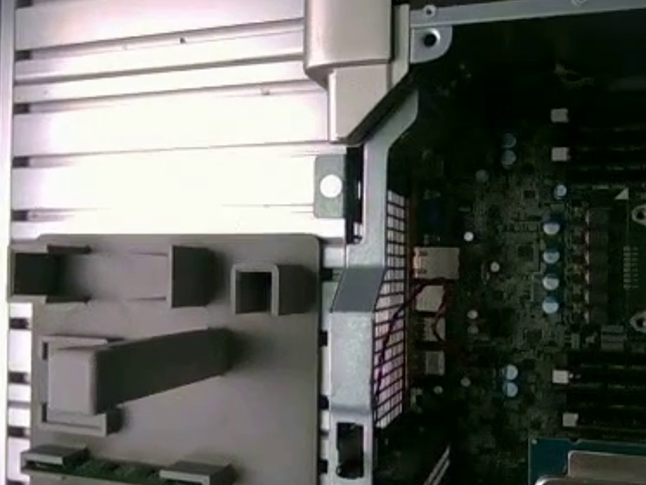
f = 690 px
- Taking depth into account, what's the distance between the surface at (276, 12) and the surface at (196, 368)? (in centimetres)
- 21.4 cm.
- The surface at (196, 368) is how far from the camera? (in centimetres)
- 38.1 cm.
- Estimate the distance between the camera and the surface at (200, 14). (in centimetres)
- 43.3 cm.
- Check whether the distance from the camera to the surface at (316, 94) exceeds 50 cm. (yes/no)
- No.
- Which one's nearer, the surface at (7, 184) or the surface at (276, 12)?
- The surface at (276, 12).
- Tell me the distance from the viewpoint to the surface at (123, 305). (in centimetres)
- 43.8 cm.
- Can you measure the surface at (316, 94) to the surface at (7, 184)? (in centimetres)
- 23.2 cm.
- Determine whether the surface at (23, 451) is located at a distance greater than 100 cm from the camera. (yes/no)
- No.
